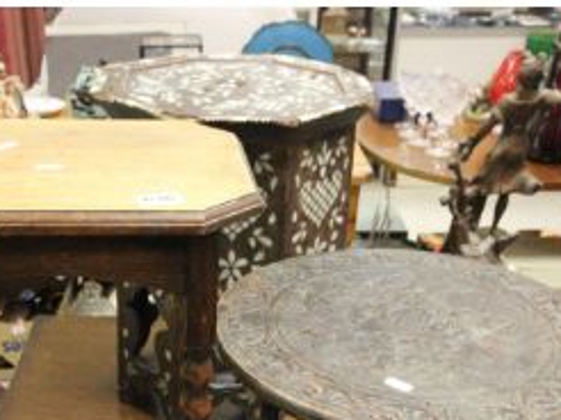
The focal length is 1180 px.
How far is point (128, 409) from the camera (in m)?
2.61
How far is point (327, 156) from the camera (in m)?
2.33
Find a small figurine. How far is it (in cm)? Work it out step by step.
Location: (500, 163)
Endpoints: (459, 252), (559, 44)
Size in the image = sqrt((559 - 459)**2 + (252 - 44)**2) = 231 px
Actual size ~ 49.7 cm
Depth = focal length * actual size / size in the image = 1180 * 49.7 / 231 = 253.9 cm
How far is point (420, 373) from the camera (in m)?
1.87
